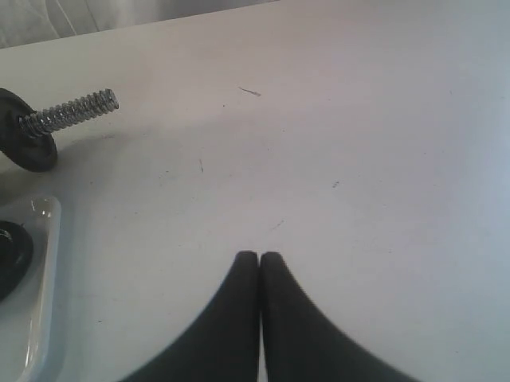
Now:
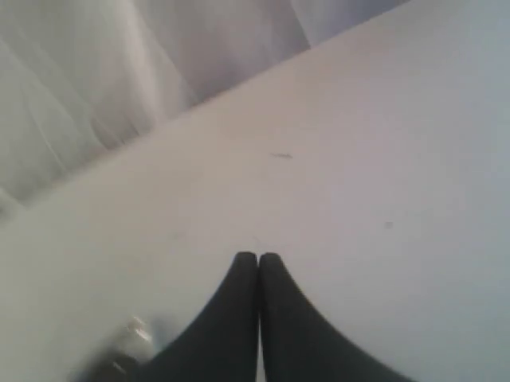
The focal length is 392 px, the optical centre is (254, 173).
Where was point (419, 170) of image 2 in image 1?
[375, 145]
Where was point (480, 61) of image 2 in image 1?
[463, 64]
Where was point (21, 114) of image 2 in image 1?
out of view
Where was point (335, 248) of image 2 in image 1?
[274, 192]
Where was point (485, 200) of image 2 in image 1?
[426, 189]
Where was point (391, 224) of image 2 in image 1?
[334, 185]
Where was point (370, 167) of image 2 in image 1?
[330, 127]
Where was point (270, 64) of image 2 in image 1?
out of view
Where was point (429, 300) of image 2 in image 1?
[348, 262]
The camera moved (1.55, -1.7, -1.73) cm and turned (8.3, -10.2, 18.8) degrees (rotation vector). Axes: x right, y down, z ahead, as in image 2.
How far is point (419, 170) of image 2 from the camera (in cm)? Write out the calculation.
In image 1: (375, 145)
Lens distortion: small
Corrected for the turn = (375, 145) rotated by (-8.3, 10.2, -18.8) degrees = (447, 149)
Disparity in x = 447 - 419 = 28 px
Pixels from centre = 447 - 254 = 193 px
Depth = (focal length × move right - pixels from centre × move ahead) / disparity = (392 × 1.55 - 193 × (-1.73)) / 28 = (607.6 - (-333.89)) / 28 = 941.49 / 28 = 33.6 cm
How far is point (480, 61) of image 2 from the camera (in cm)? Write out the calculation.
In image 1: (463, 64)
Lens distortion: small
Corrected for the turn = (463, 64) rotated by (-8.3, 10.2, -18.8) degrees = (507, 38)
Disparity in x = 507 - 480 = 27 px
Pixels from centre = 507 - 254 = 253 px
Depth = (focal length × move right - pixels from centre × move ahead) / disparity = (392 × 1.55 - 253 × (-1.73)) / 27 = (607.6 - (-437.69)) / 27 = 1045.29 / 27 = 38.7 cm
